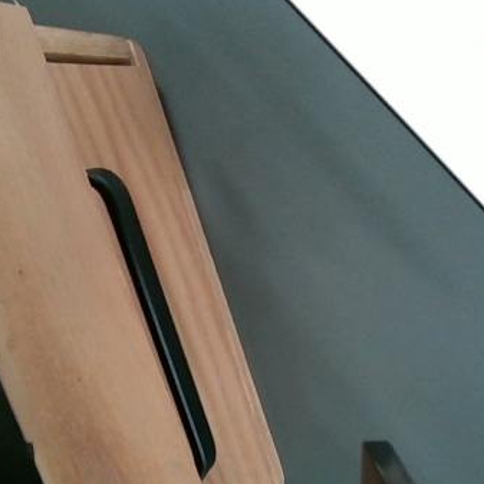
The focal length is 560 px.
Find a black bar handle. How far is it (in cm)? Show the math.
Position in the image: (108, 183)
Edge pixels: (102, 169), (212, 462)
Apparent span = √((212 − 102)² + (462 − 169)²) = 313 px
Actual span ≈ 15.6 cm
Distance from the camera = focal length × actual span ÷ apparent span = 560 × 15.6 ÷ 313 = 27.9 cm
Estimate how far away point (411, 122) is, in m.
0.312
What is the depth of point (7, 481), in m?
0.112
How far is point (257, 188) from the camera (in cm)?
36.4
